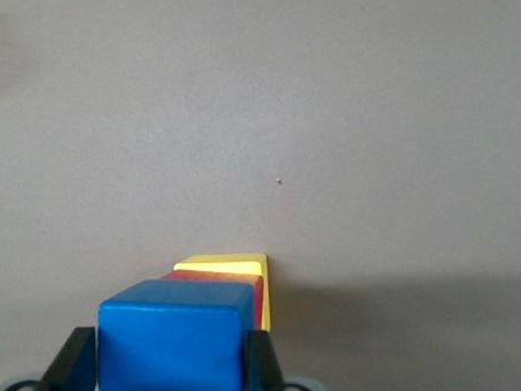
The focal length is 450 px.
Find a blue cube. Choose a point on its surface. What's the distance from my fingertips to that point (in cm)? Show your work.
Where the fingertips would meet: at (174, 354), depth ≈ 16.4 cm
Blue cube: at (175, 376), depth ≈ 14.3 cm
Forward = object depth − fingertip depth = 14.3 − 16.4 = -2.1 cm
Right of the fingertips ≈ 0.2 cm
Down from the fingertips ≈ -0.1 cm
Total distance = √(forward² + right² + down²) = √((-2.1)² + 0.2² + (-0.1)²) = 2.1 cm
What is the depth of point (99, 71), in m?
0.316
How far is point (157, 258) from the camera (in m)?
0.303
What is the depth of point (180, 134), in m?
0.304
